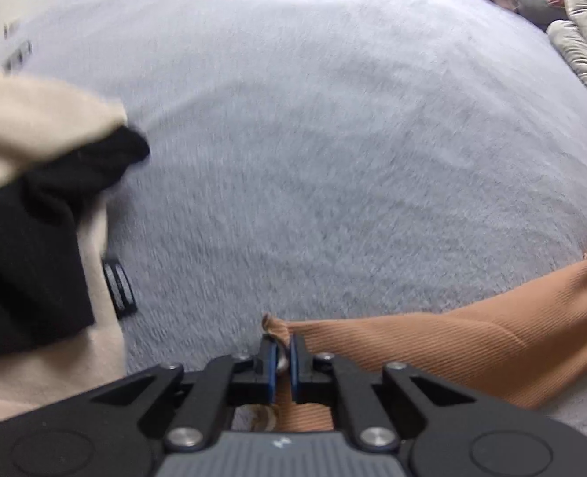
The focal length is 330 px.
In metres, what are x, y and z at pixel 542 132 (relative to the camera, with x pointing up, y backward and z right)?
(0.156, -0.346, 0.350)

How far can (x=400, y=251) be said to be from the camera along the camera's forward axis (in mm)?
209

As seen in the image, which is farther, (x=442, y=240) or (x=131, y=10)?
(x=131, y=10)

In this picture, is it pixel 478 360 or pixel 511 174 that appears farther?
pixel 511 174

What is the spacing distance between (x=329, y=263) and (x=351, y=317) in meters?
0.04

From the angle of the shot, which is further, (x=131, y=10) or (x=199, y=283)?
(x=131, y=10)

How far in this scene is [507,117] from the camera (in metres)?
0.34

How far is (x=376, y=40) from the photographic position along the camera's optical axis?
381 mm

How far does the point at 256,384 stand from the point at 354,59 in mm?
362

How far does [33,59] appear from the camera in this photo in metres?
0.31

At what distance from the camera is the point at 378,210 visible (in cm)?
22.4

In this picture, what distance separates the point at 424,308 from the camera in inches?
7.51

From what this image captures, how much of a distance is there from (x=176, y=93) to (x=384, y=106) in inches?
7.68

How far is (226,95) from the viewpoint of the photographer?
0.888 feet

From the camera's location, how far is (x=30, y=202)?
0.12 meters

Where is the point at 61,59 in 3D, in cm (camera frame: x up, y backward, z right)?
(24.4, -30.3, -29.8)

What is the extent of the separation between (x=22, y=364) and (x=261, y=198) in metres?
0.17

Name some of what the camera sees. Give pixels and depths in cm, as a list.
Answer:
- ribbed tan garment [438,349]: 14.7 cm
- grey fleece bed cover [306,151]: 24.4 cm
